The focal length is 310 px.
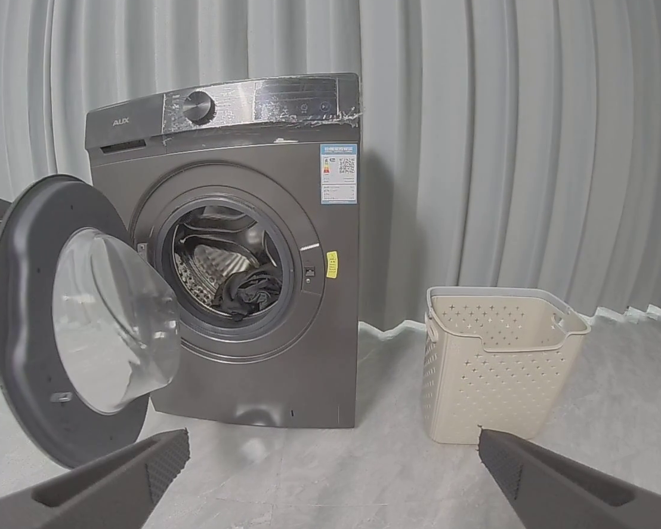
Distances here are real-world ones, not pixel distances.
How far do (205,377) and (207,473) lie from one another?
24.4 cm

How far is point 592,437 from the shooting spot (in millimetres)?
642

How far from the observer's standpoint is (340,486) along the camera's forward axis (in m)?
0.61

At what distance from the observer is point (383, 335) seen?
124.6cm

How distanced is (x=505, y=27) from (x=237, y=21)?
96.2 centimetres

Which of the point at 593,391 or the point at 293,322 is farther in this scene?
the point at 593,391

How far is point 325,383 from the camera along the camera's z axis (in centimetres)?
71.5

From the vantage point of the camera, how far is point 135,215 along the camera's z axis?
604mm

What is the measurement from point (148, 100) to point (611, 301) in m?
2.01

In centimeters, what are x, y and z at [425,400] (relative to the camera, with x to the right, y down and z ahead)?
(25.7, 36.4, 76.8)

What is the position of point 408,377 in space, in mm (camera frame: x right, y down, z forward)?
(264, 380, 991)

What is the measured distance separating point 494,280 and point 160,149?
4.129 ft

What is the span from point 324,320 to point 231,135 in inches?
16.46

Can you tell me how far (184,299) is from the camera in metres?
0.71

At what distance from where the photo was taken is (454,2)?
0.85m

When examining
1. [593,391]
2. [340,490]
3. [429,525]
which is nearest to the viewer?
[429,525]

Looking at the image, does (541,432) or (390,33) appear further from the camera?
(390,33)

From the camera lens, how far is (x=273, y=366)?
705mm

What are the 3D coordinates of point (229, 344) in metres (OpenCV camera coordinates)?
(-0.238, 0.186, 0.694)

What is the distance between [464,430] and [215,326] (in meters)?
0.67

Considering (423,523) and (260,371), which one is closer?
(423,523)

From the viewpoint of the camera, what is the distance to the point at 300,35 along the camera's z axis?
3.024 ft

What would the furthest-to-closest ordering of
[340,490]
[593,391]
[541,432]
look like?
1. [593,391]
2. [541,432]
3. [340,490]
